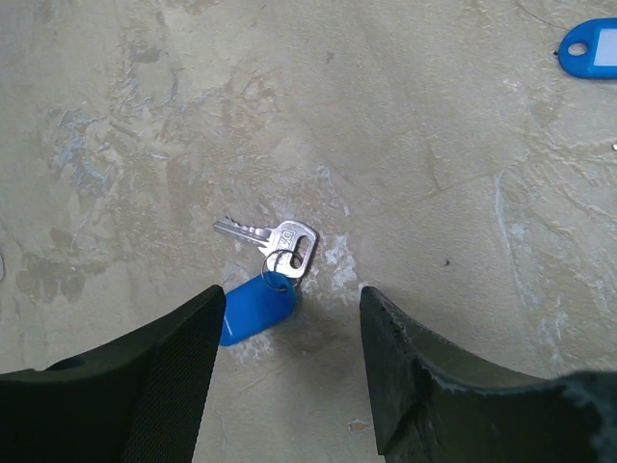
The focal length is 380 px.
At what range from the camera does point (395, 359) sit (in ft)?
0.297

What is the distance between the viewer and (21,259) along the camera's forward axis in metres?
0.231

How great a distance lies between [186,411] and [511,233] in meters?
0.123

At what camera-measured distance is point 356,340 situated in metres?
0.153

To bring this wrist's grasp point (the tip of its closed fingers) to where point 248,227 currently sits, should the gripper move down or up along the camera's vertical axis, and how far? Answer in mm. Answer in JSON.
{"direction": "up", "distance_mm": 28}

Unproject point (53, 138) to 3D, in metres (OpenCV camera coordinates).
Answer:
(-0.165, -0.061, 0.235)

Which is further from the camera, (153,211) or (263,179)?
(153,211)

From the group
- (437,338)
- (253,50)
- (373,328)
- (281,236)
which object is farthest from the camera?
(253,50)

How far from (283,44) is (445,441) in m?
0.181

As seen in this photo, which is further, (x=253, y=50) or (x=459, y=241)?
(x=253, y=50)

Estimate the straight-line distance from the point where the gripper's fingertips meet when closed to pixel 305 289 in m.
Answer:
0.016

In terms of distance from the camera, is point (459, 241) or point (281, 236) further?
point (281, 236)

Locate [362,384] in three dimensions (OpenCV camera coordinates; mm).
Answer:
(19, 60, 149)

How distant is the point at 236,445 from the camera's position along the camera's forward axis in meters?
0.165

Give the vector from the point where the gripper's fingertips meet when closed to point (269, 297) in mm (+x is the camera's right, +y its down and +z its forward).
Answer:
(-11, 2, 14)

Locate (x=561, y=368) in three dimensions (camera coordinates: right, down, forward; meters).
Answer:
(0.085, 0.046, 0.127)

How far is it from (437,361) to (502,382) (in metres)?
0.018

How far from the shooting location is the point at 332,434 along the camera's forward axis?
151 millimetres

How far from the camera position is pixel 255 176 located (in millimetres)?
179

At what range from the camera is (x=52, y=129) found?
0.777 feet

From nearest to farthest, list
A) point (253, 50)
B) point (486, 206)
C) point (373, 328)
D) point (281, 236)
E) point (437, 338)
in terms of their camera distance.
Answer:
point (437, 338), point (373, 328), point (486, 206), point (281, 236), point (253, 50)

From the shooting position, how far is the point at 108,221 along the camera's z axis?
0.209m

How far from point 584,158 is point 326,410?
0.448 feet

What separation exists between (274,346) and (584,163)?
5.52 inches

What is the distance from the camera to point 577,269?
129mm

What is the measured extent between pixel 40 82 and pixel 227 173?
0.551 feet

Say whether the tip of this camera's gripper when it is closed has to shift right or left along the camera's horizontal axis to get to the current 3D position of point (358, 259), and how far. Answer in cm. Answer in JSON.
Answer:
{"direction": "right", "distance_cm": 2.7}
